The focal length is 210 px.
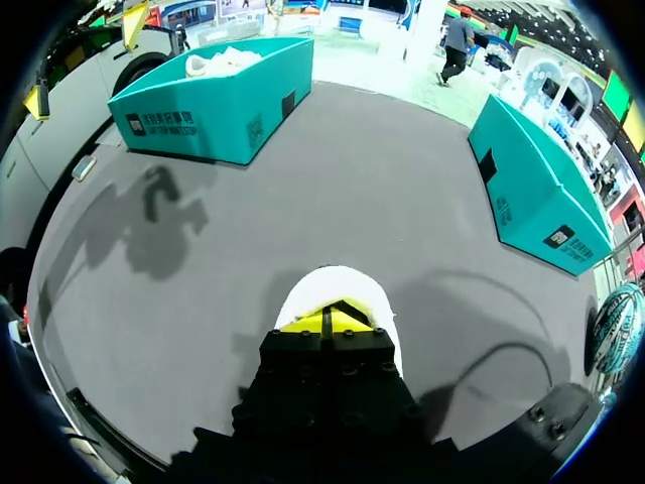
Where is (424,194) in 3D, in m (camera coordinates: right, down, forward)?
(0.140, -0.055, 0.282)

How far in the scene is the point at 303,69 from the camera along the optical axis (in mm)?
339

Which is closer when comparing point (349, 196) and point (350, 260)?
point (350, 260)

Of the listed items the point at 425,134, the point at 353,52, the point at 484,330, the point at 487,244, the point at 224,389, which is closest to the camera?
the point at 224,389

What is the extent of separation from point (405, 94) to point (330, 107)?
95.82 inches

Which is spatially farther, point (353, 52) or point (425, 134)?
point (353, 52)

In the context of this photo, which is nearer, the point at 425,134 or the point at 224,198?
the point at 224,198

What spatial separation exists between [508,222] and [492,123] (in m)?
0.213

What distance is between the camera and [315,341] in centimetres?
7.4

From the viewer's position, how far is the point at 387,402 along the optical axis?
0.048 metres

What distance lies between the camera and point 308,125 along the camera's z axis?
0.345 metres

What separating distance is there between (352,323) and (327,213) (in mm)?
175

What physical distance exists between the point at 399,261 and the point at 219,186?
0.823 ft

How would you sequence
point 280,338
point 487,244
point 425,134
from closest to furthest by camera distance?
point 280,338
point 487,244
point 425,134

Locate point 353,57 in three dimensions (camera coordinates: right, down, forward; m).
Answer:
(0.461, -3.086, 2.836)

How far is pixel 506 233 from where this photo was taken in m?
0.239

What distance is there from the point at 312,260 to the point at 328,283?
0.113 m

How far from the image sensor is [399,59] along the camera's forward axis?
315.9 cm

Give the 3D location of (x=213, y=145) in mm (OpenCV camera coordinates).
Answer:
(-165, -126, 260)

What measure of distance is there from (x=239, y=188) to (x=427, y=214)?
0.253 meters

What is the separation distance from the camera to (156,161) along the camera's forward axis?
0.943 ft

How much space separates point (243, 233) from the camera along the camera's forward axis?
23.0cm

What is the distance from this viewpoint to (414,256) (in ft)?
0.756
